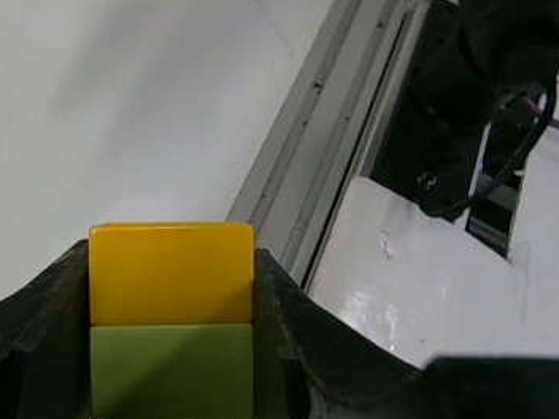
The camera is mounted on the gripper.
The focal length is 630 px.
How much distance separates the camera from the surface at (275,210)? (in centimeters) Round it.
The surface at (275,210) is at a depth of 43 cm.

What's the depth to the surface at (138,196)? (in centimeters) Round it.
The surface at (138,196) lies at roughly 39 cm from the camera.

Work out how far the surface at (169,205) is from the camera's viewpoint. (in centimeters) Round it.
Measured from the camera, the surface at (169,205) is 39 cm away.

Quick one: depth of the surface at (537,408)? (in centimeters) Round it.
Seen from the camera, the surface at (537,408) lies at a depth of 3 cm.

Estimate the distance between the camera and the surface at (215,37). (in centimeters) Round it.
In camera coordinates, the surface at (215,37) has a depth of 46 cm.

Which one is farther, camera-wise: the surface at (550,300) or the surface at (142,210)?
From the camera's viewpoint, the farther of the surface at (550,300) and the surface at (142,210) is the surface at (550,300).

